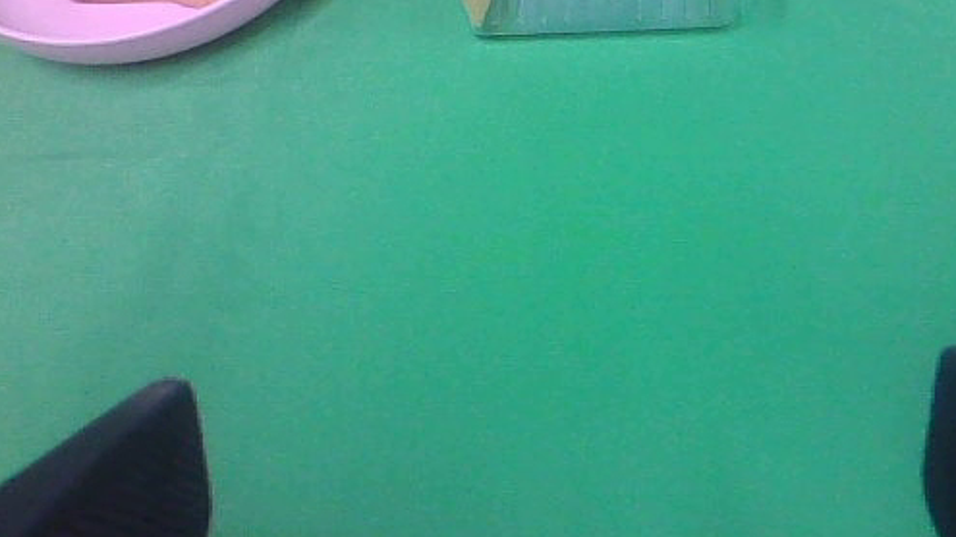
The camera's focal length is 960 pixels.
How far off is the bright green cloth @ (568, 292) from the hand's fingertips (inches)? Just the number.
9.8
